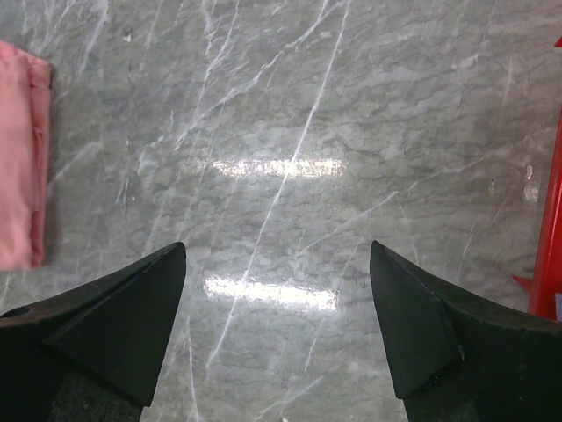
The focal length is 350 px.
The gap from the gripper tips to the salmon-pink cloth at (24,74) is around 0.37 metres.
